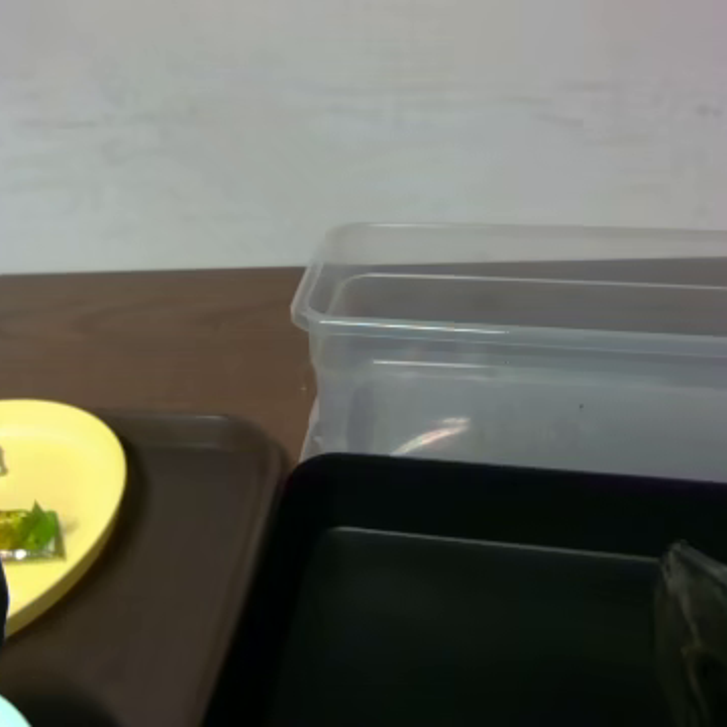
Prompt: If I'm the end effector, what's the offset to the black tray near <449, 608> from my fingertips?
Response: 0.055 metres right; 0.144 metres down; 0.141 metres forward

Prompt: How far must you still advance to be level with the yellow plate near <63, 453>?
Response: roughly 0.247 metres

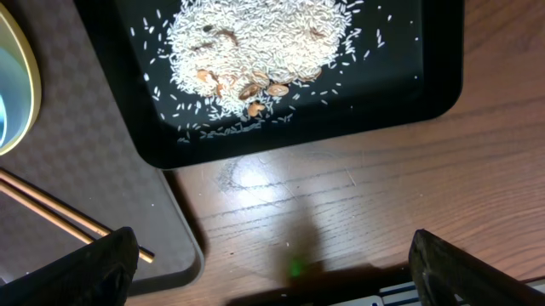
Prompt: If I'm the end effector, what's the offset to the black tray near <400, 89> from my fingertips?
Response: 0.117 metres right; 0.019 metres up; 0.180 metres forward

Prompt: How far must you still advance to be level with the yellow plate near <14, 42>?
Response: roughly 0.176 metres

